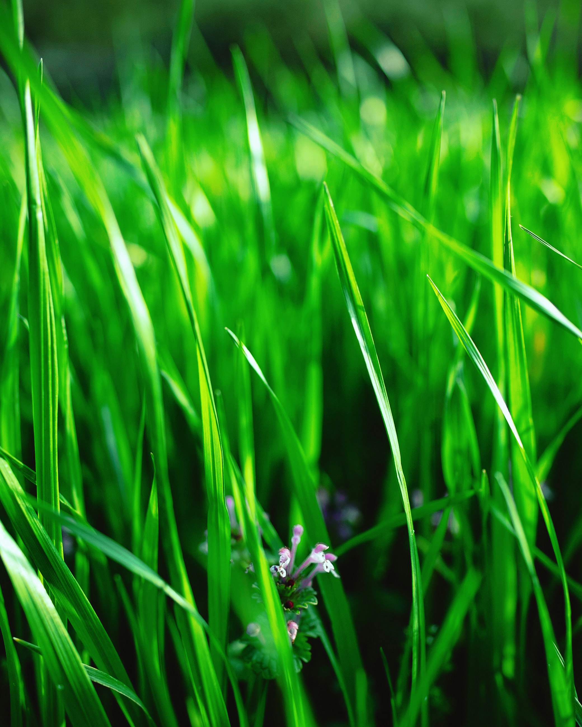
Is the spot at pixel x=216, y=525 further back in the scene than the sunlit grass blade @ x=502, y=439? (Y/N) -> N
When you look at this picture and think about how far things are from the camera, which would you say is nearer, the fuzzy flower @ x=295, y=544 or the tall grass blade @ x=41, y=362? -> tall grass blade
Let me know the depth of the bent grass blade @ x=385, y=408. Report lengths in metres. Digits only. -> 0.163
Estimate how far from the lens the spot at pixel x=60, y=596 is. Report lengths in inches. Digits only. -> 6.2
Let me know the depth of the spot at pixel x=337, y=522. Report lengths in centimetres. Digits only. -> 25.7
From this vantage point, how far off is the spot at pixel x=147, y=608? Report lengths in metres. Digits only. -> 0.177
